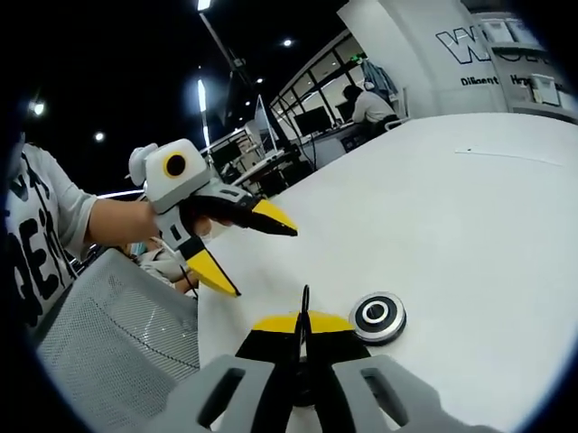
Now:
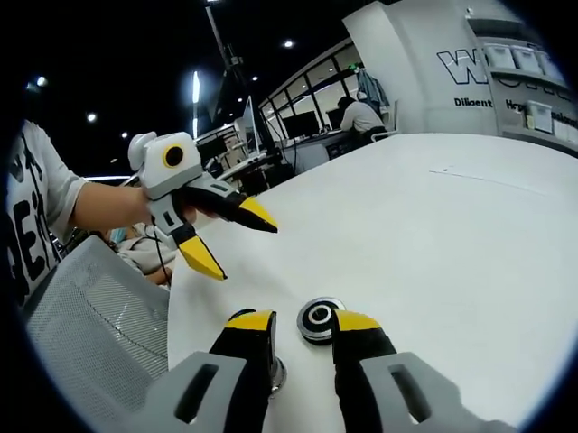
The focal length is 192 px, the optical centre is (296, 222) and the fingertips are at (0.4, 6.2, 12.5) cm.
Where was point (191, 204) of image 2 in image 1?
[203, 213]
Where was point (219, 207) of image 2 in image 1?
[232, 213]
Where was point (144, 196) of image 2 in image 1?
[151, 210]
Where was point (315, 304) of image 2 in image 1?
[368, 301]
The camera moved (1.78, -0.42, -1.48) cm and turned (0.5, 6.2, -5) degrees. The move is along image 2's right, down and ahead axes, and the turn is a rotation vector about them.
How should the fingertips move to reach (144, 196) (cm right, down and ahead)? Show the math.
Same point in image 1: (151, 210)
Lens distortion: too large to triangulate
Depth by eye ≈ 18.5 cm
Right of the camera ≈ -19.4 cm
Down from the camera ≈ -3.3 cm
From the fingertips = (right, down, depth) - fingertips = (-19.4, -3.3, 18.5) - (0.4, 6.2, 12.5) = (-19.8, -9.5, 6.0) cm
Is that point where the fingertips would close? no
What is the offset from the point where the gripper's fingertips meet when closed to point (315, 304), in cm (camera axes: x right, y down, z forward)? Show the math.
Same point in image 1: (368, 301)
Lens distortion: too large to triangulate
Depth by eye ≈ 15.0 cm
Right of the camera ≈ 1.6 cm
Down from the camera ≈ 6.9 cm
From the fingertips = (right, down, depth) - fingertips = (1.6, 6.9, 15.0) - (0.4, 6.2, 12.5) = (1.2, 0.7, 2.5) cm
Is that point where the fingertips would close? no
